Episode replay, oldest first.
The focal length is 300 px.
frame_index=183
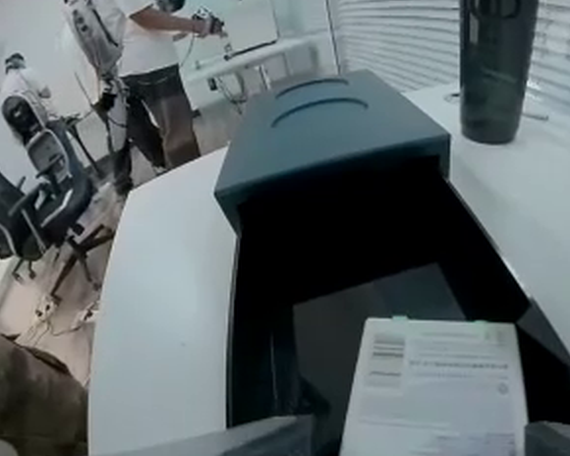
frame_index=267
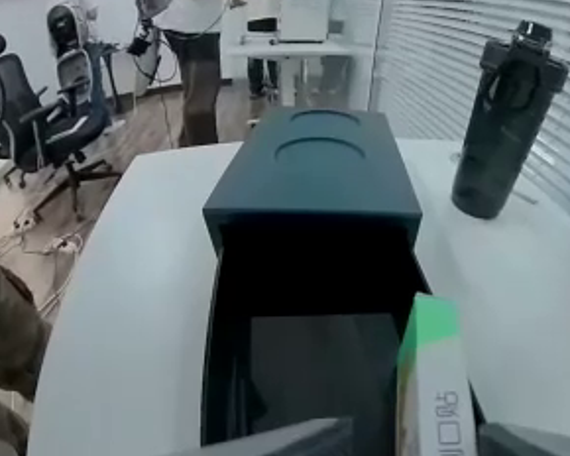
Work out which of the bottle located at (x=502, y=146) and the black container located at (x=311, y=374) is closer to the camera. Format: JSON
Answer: {"estimate": "black container"}
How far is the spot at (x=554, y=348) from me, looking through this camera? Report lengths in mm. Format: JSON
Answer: {"estimate_mm": 153}
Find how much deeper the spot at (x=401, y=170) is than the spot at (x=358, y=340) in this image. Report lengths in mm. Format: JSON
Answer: {"estimate_mm": 46}
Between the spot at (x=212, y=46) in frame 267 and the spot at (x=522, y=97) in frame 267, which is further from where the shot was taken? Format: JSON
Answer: {"estimate": "spot at (x=212, y=46) in frame 267"}
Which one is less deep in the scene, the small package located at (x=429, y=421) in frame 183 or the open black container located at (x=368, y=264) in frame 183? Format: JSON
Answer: {"estimate": "small package"}
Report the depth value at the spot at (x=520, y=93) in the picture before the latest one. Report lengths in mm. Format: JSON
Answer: {"estimate_mm": 232}
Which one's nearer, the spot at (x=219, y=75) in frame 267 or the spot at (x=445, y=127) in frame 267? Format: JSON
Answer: {"estimate": "spot at (x=445, y=127) in frame 267"}
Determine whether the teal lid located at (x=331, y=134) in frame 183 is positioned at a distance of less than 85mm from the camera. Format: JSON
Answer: {"estimate": false}
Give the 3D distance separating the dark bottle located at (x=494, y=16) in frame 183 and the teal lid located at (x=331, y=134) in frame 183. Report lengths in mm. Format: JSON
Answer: {"estimate_mm": 191}
